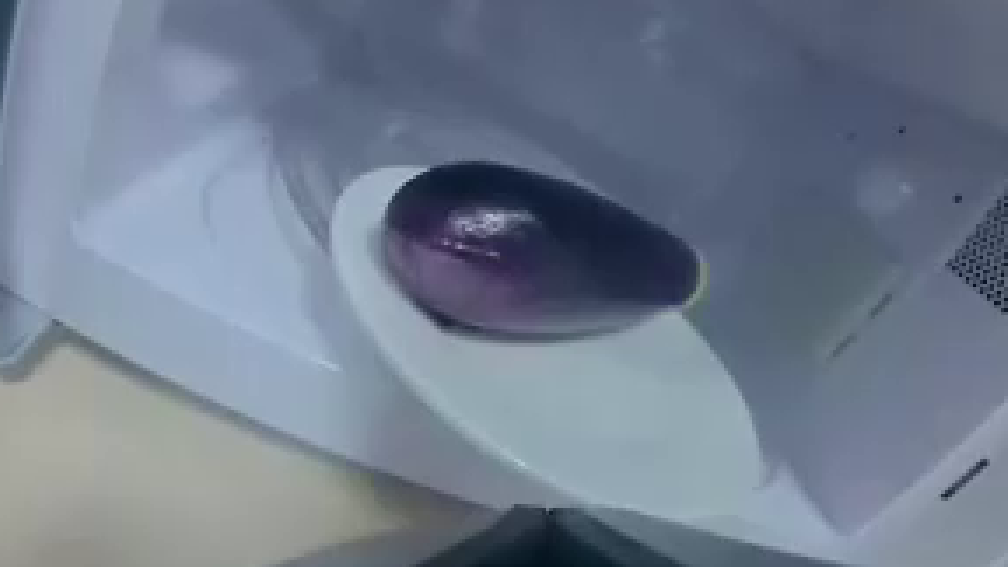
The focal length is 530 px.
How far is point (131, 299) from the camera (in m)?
0.112
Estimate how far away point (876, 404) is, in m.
0.201
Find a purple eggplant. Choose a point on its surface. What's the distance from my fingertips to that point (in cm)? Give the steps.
Where the fingertips would meet: pixel (581, 496), depth ~ 11.0 cm
Purple eggplant: pixel (537, 243), depth ~ 14.1 cm
Forward = object depth - fingertip depth = 14.1 - 11.0 = 3.1 cm
Right of the fingertips ~ -1.0 cm
Down from the fingertips ~ -5.6 cm
Straight-line distance = sqrt(forward**2 + right**2 + down**2) = sqrt(3.1**2 + (-1.0)**2 + (-5.6)**2) = 6.5 cm
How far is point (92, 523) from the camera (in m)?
0.097
